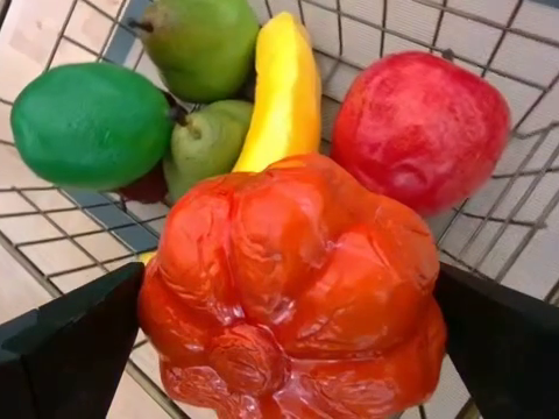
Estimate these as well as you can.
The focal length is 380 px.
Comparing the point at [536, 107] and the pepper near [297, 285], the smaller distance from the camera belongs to the pepper near [297, 285].
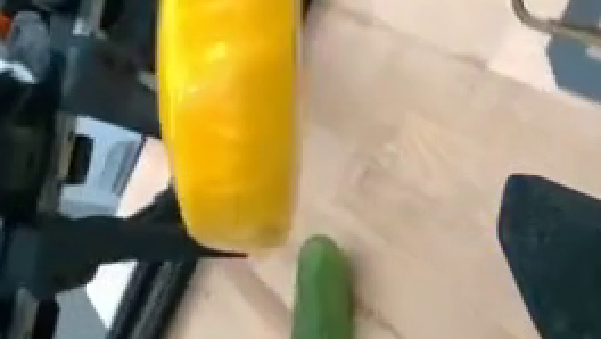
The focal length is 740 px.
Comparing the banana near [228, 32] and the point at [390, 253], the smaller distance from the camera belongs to the banana near [228, 32].
